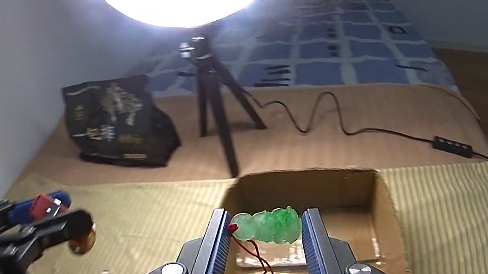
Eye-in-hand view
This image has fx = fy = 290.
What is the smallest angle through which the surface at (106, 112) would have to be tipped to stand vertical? 13 deg.
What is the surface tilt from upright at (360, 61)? 89 deg.
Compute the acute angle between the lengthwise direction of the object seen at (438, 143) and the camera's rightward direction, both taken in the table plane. 37 deg.
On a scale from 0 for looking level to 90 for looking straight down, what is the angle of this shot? 35 deg.
